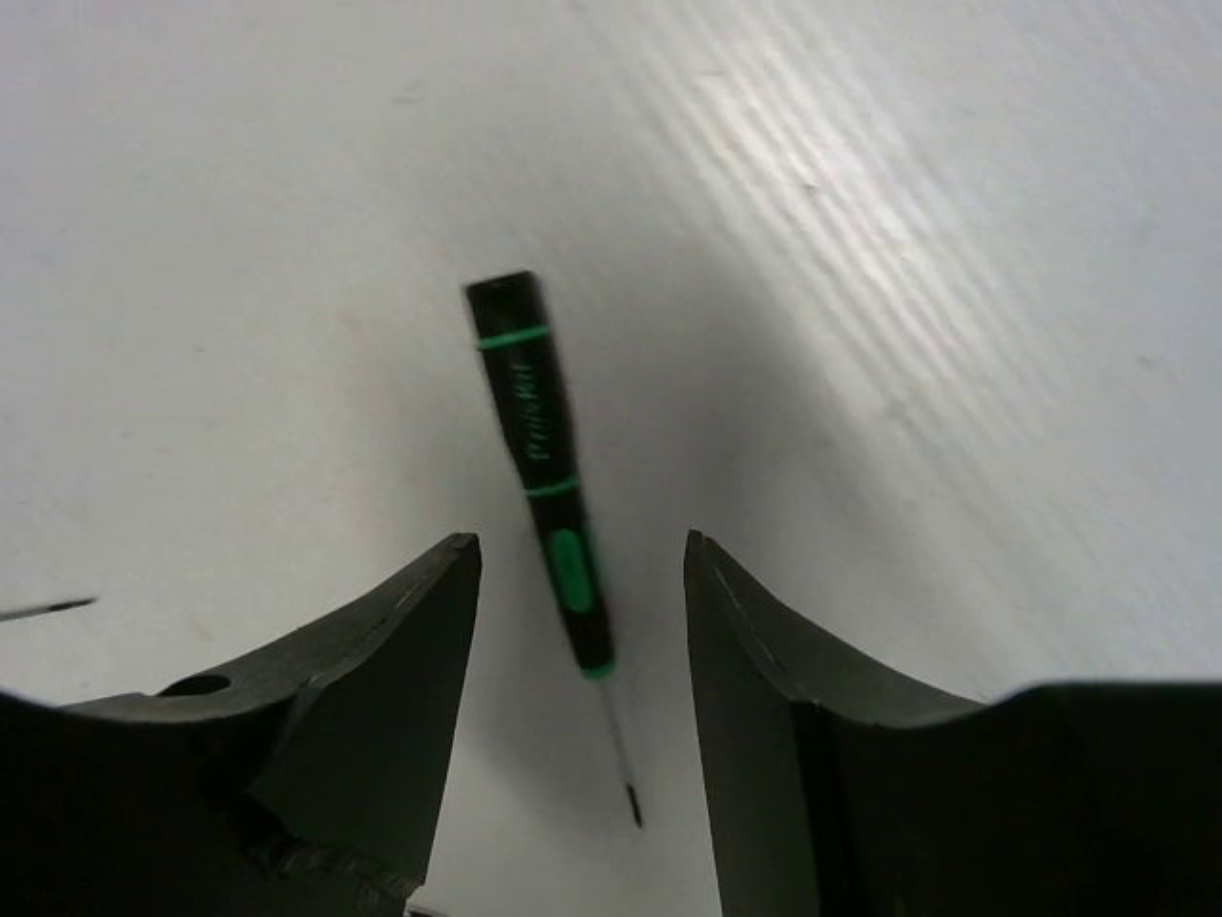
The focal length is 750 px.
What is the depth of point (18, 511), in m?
0.212
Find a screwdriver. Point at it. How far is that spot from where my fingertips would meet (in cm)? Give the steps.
Where the fingertips would meet: pixel (579, 553), depth: about 14.9 cm
Screwdriver: pixel (535, 430), depth: about 17.2 cm
Ahead = object depth - fingertip depth = 17.2 - 14.9 = 2.3 cm
Right of the fingertips: about -1.1 cm
Down from the fingertips: about -2.6 cm
Distance = sqrt(ahead^2 + right^2 + down^2) = sqrt(2.3^2 + (-1.1)^2 + (-2.6)^2) = 3.6 cm
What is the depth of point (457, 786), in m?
0.209
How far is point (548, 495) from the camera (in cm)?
17.7
